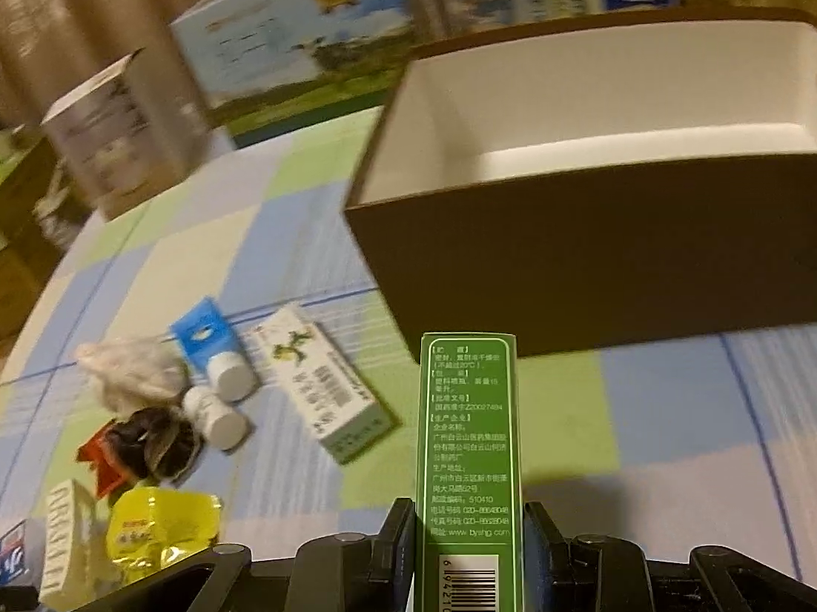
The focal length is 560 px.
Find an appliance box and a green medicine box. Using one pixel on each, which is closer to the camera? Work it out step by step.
Appliance box: at (114, 144), depth: about 55.4 cm
Green medicine box: at (471, 462), depth: about 14.1 cm
Depths: 14.1 < 55.4
Answer: green medicine box
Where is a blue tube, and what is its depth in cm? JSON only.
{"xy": [203, 329], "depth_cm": 41.0}
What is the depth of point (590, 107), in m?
0.426
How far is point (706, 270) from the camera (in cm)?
26.0
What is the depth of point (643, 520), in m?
0.245
